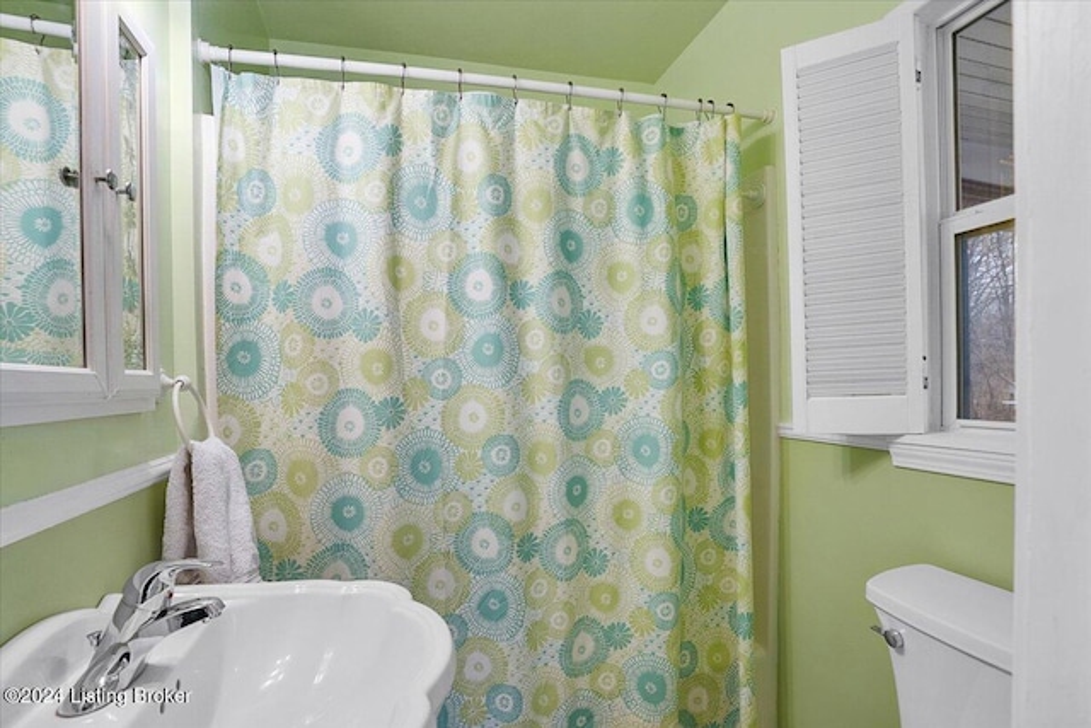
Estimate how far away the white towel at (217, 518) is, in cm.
97.9
